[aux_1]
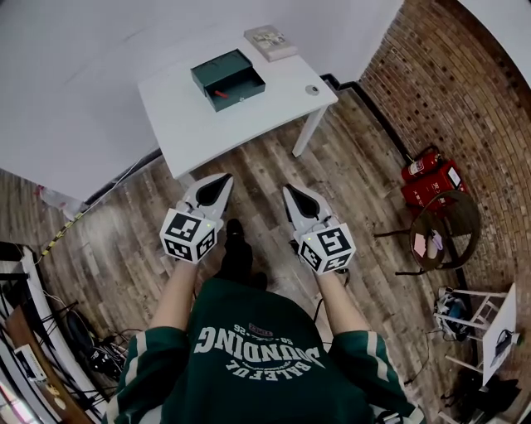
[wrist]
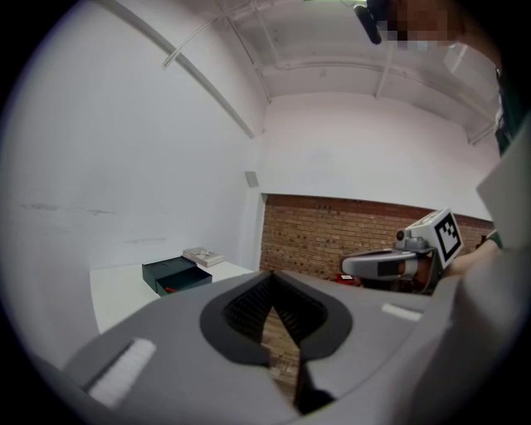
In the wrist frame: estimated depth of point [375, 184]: 113 cm
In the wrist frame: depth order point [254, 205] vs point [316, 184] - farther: point [254, 205]
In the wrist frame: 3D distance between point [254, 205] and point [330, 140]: 126 cm
